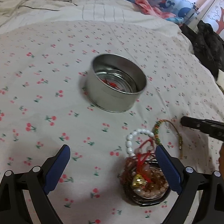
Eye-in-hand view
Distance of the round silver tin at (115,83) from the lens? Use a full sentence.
The estimated depth of the round silver tin at (115,83) from the camera is 21.0 cm.

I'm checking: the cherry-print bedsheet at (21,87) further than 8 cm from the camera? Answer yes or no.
Yes

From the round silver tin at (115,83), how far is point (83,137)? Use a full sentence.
The distance from the round silver tin at (115,83) to point (83,137) is 11.8 cm.

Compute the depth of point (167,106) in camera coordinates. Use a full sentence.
From the viewpoint of this photo, point (167,106) is 22.6 cm away.

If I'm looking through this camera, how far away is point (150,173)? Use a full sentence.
In camera coordinates, point (150,173) has a depth of 13.8 cm.

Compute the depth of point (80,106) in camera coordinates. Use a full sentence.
Point (80,106) is at a depth of 16.5 cm.

